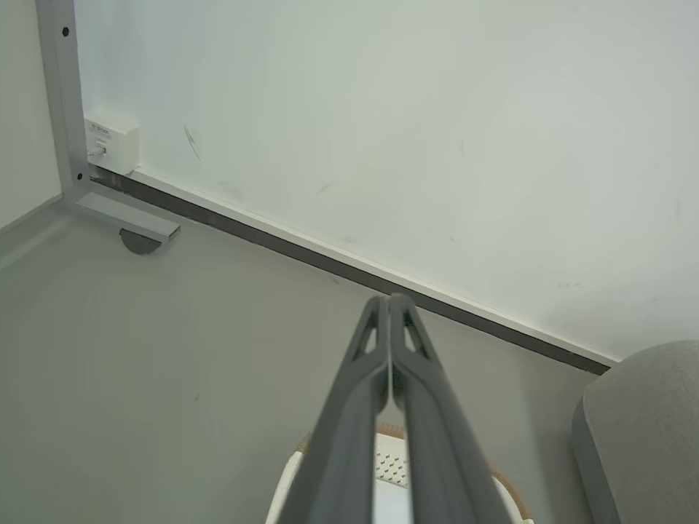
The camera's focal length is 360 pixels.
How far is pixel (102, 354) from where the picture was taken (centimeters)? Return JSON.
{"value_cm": 53}
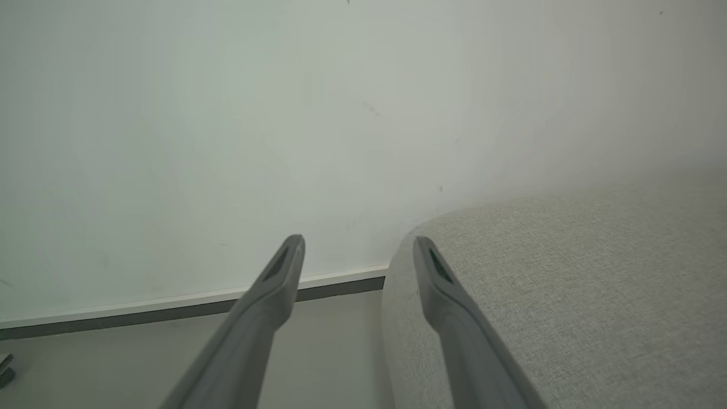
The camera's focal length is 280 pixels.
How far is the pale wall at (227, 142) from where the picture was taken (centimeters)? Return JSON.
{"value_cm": 49}
